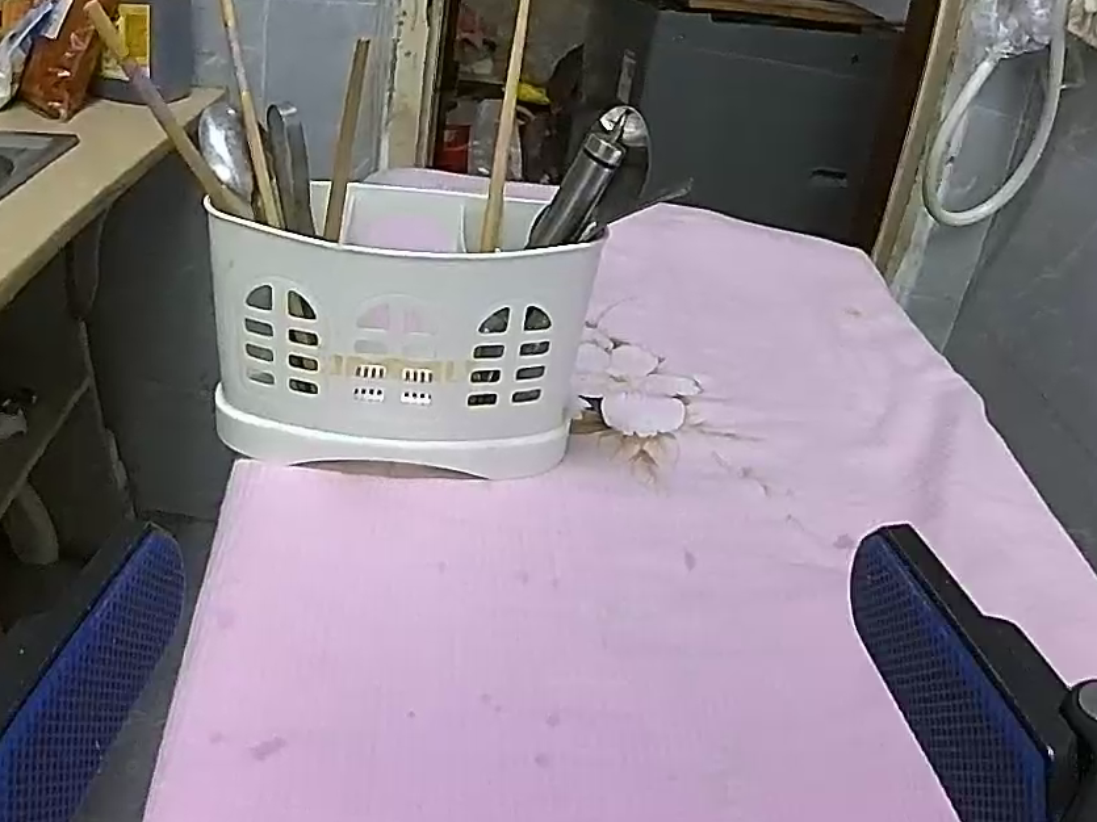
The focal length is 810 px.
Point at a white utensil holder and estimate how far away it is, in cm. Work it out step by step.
Location: (439, 360)
Endpoints: (218, 345), (579, 336)
Size in the image = √((579 - 218)² + (345 - 336)²) = 361 px
True size ≈ 17.7 cm
Depth = focal length · true size / size in the image = 810 · 17.7 / 361 = 39.7 cm
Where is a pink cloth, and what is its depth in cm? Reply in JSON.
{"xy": [534, 787], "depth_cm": 25.7}
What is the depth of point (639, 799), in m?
0.257
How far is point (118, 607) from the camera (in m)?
0.086
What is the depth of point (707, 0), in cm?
130.8
